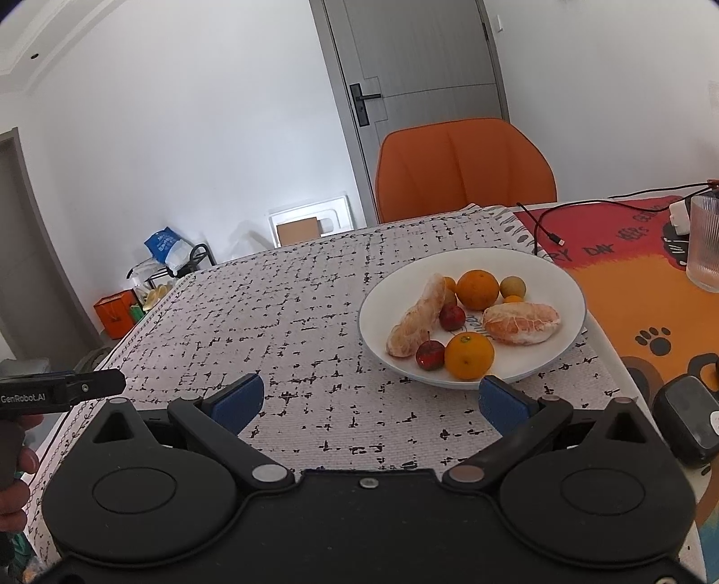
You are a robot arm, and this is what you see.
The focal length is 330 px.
Q: Could you work out the distance between the plate located at (570, 287) and point (154, 291) in inches? Round it.
A: 90 inches
Q: At what distance from the camera does the plate located at (570, 287) appear in inches? Round it.
A: 11 inches
Q: Point (498, 417): less than 3 inches from camera? Yes or no?
A: no
Q: State how much farther from the camera point (157, 76) is than point (134, 397). (in inches) Round it.
A: 41 inches
Q: Estimate the distance that separates point (157, 76) and point (498, 417). (in inches) Round it.
A: 89 inches
Q: Please verify whether the lens is less than 200 inches from point (154, 291). Yes or no?
A: yes
